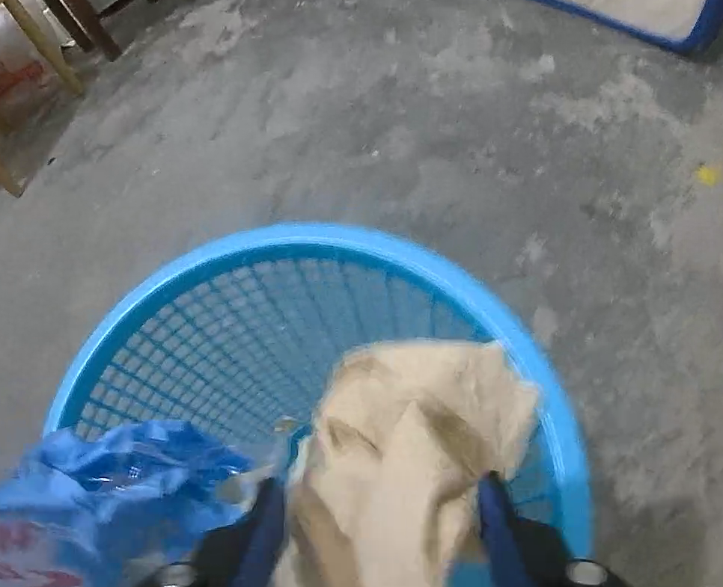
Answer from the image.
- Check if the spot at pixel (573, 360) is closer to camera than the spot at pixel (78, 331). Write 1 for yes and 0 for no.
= 1
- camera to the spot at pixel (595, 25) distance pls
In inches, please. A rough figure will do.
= 22
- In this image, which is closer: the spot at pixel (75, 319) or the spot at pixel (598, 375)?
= spot at pixel (598, 375)
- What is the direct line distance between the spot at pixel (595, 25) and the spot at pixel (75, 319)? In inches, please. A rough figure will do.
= 34
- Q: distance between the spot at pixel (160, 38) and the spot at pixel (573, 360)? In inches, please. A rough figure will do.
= 42
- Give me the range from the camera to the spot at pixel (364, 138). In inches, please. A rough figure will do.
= 20
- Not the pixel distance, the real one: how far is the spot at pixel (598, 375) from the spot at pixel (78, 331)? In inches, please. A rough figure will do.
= 22
